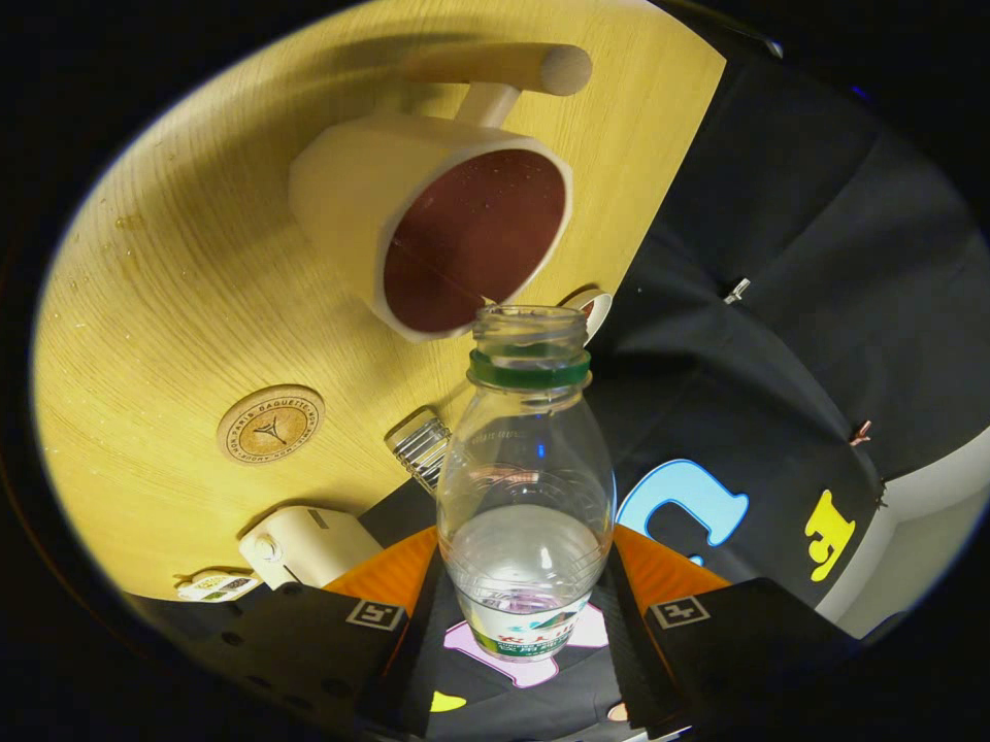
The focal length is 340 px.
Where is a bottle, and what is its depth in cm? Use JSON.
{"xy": [525, 493], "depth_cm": 9.3}
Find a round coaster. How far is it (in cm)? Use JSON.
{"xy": [273, 418], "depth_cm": 22.2}
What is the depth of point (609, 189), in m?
0.35
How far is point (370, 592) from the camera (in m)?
0.08
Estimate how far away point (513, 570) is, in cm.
9.2
